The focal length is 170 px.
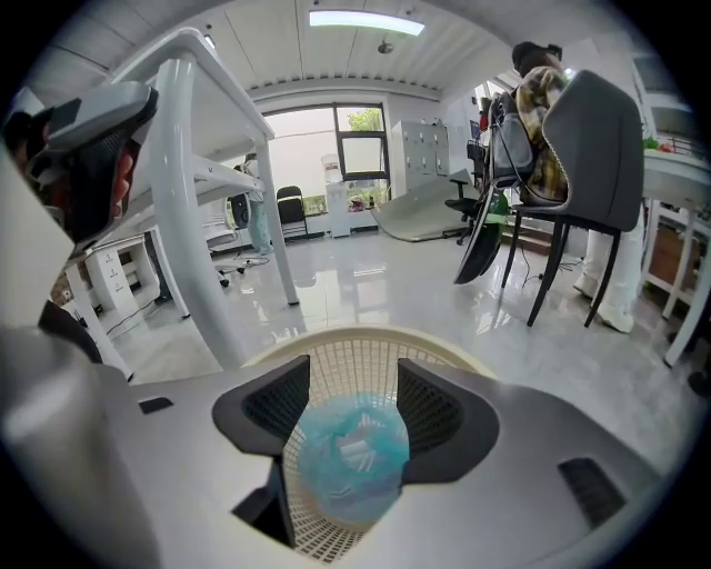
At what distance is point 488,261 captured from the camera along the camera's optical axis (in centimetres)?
55.3

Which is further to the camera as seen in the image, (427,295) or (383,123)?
(383,123)

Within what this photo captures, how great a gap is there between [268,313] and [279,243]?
13.72 inches

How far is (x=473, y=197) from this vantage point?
2416 mm

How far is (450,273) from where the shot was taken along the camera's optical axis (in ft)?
3.274

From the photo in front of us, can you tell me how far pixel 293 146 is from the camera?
261.4 centimetres

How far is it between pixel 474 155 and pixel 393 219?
7.957 ft

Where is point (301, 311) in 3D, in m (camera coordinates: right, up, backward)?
(-0.237, -0.159, -0.778)

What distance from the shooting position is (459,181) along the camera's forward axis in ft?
5.749

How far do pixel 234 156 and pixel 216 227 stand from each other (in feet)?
2.980

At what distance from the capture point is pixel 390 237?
2.298m

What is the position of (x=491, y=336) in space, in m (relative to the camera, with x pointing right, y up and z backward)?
(0.495, -0.204, -0.476)

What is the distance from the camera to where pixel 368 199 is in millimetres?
3077

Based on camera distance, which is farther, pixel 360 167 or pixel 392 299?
pixel 360 167

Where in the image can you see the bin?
(367,336)

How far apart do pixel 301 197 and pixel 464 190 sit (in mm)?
2876

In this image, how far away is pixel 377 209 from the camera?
2419 mm

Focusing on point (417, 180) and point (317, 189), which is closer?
point (417, 180)

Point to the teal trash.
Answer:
[346,458]
